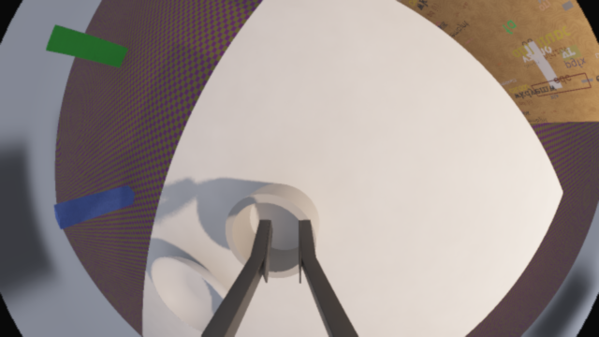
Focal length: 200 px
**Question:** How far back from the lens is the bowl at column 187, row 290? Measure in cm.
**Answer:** 27.1 centimetres.

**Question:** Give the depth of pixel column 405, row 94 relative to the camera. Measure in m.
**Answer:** 0.189 metres.

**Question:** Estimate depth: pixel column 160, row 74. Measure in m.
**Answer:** 1.196 metres.

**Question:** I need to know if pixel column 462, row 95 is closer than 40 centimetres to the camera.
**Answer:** Yep.

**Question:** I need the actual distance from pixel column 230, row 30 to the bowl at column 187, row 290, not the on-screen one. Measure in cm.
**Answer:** 141.7 centimetres.

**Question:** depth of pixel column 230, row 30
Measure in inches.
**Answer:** 42.2 inches.

